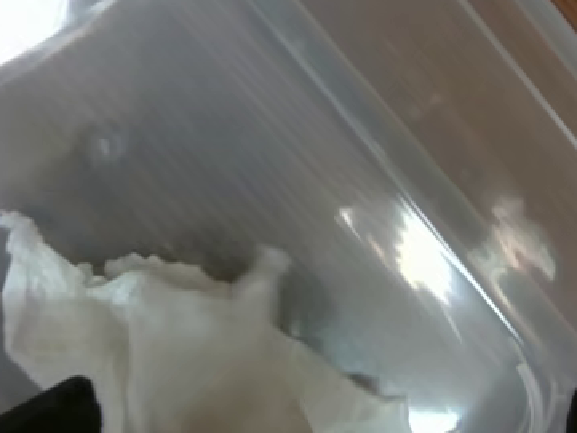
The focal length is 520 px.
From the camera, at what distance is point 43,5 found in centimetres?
20.2

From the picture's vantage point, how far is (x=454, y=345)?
203 millimetres

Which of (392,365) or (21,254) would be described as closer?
(21,254)

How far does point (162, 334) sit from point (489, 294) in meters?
0.13

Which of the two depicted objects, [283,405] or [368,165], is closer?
[283,405]

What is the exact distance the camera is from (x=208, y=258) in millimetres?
195

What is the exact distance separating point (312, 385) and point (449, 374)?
0.206 ft

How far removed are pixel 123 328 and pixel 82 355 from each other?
0.045 ft

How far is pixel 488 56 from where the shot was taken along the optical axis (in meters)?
0.23

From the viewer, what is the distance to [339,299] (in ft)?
0.66

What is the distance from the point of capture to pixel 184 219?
0.20 metres

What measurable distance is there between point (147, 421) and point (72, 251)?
0.07 m

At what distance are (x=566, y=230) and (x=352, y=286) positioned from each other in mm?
106

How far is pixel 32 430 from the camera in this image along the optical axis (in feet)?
0.26

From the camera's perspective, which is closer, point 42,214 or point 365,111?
point 42,214

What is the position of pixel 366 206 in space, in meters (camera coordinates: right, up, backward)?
(0.032, 0.004, -0.208)

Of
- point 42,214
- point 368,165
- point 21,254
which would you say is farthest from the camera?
point 368,165

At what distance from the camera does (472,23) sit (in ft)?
0.76

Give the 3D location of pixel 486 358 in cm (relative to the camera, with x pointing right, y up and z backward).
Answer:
(8.1, -5.8, -20.4)

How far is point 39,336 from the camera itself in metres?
0.16

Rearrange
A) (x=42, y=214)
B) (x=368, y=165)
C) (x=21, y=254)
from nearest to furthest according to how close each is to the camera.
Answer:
(x=21, y=254)
(x=42, y=214)
(x=368, y=165)

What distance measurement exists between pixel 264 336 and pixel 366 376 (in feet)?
0.16

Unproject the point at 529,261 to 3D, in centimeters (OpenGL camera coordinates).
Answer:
(10.3, -1.9, -21.3)
